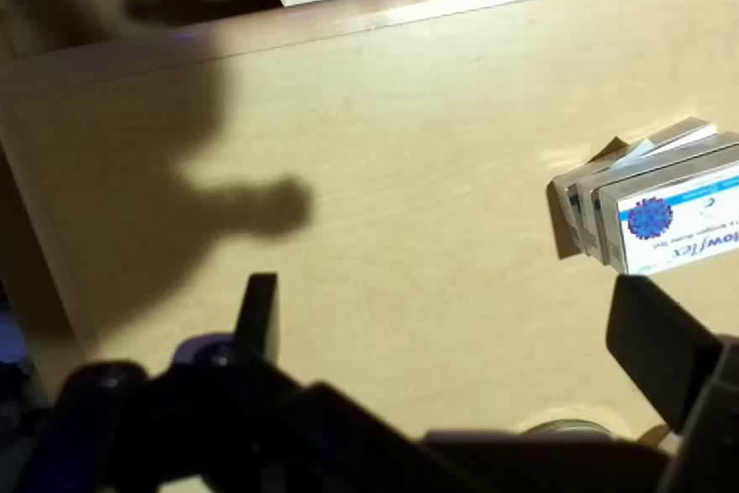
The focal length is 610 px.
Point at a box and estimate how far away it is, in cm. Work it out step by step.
Position in the image: (708, 206)
Endpoints: (687, 160), (715, 255)
Size in the image = sqrt((715 - 687)^2 + (255 - 160)^2) = 99 px
Physical size ≈ 7.0 cm
Depth = focal length * physical size / size in the image = 610 * 7.0 / 99 = 43.1 cm
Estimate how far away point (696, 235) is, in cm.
42.9
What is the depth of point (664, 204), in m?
0.422
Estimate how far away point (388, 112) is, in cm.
48.6
